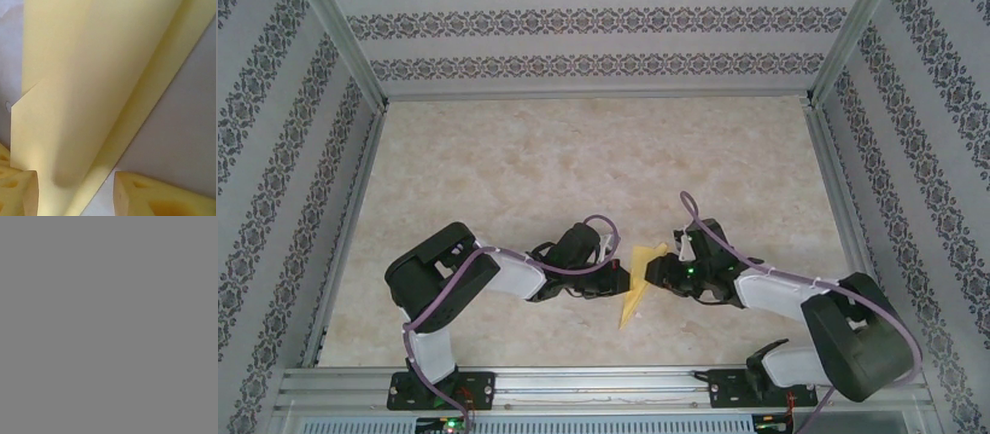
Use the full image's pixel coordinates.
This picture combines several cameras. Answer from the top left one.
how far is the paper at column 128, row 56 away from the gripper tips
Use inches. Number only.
1.9
